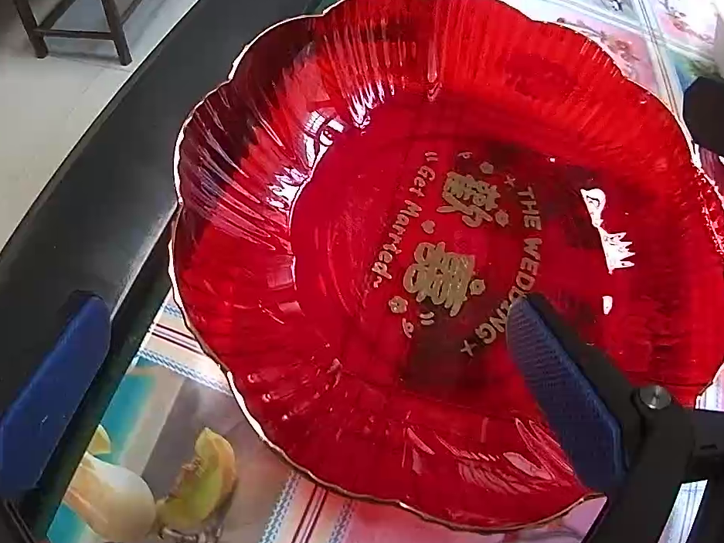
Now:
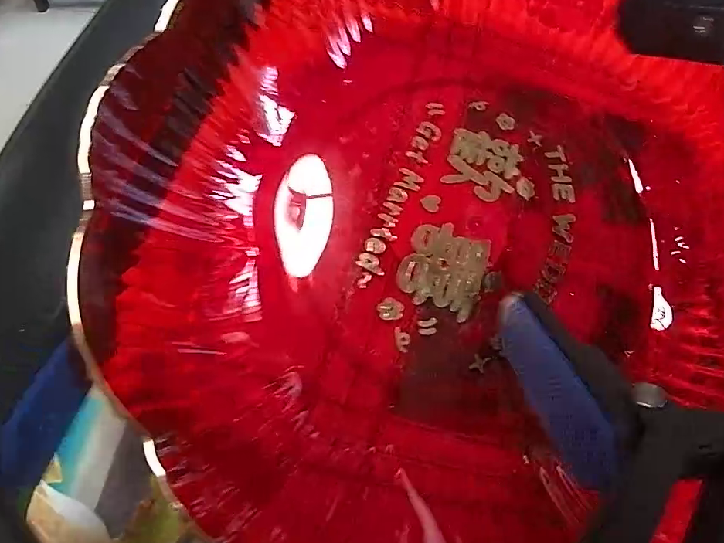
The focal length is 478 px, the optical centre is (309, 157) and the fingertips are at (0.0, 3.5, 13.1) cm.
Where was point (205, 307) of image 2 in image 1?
[261, 295]
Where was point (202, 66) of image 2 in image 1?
[257, 110]
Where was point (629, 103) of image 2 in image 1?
[588, 157]
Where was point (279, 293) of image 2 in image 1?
[312, 288]
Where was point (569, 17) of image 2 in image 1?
[539, 88]
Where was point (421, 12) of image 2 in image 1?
[422, 80]
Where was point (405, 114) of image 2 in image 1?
[407, 159]
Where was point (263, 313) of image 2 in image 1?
[300, 302]
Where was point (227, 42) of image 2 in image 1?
[276, 93]
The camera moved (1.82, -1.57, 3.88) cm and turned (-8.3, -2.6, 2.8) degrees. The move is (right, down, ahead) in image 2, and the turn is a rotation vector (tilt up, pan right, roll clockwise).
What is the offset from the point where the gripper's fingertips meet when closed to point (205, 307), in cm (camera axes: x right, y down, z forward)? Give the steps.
In image 1: (261, 295)
Lens distortion: small
With the camera's turn undone = (261, 295) rotated by (8.3, 2.6, -2.8) degrees = (289, 224)
Parallax in x = 289 − 205 = 84 px
Pixels from centre = 289 − 309 = -20 px
Depth = (focal length × move right − pixels from centre × move ahead) ÷ parallax = (478 × 1.82 − (-20) × 3.88) ÷ 84 = (869.96 − (-77.6)) ÷ 84 = 947.56 ÷ 84 = 11.3 cm
Right of the camera ≈ -2.6 cm
Down from the camera ≈ 3.7 cm
Offset = (right, down, depth) − fingertips = (-2.6, 3.7, 11.3) − (0.0, 3.5, 13.1) = (-2.6, 0.2, -1.8) cm
Would closing now pinch that exact spot? maybe
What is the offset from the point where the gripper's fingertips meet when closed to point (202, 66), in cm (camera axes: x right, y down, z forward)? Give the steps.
In image 1: (257, 110)
Lens distortion: small
With the camera's turn undone = (257, 110) rotated by (8.3, 2.6, -2.8) degrees = (274, 41)
Parallax in x = 274 − 202 = 72 px
Pixels from centre = 274 − 309 = -35 px
Depth = (focal length × move right − pixels from centre × move ahead) ÷ parallax = (478 × 1.82 − (-35) × 3.88) ÷ 72 = (869.96 − (-135.8)) ÷ 72 = 1005.76 ÷ 72 = 14.0 cm
Right of the camera = (x − centre x) × depth ÷ focal length = (202 − 309) × 14.0 ÷ 478 = -3.1 cm
Down from the camera = (y − centre y) × depth ÷ focal length = (66 − 157) × 14.0 ÷ 478 = -2.7 cm
Offset = (right, down, depth) − fingertips = (-3.1, -2.7, 14.0) − (0.0, 3.5, 13.1) = (-3.1, -6.2, 0.9) cm
Would closing now pinch that exact spot? no
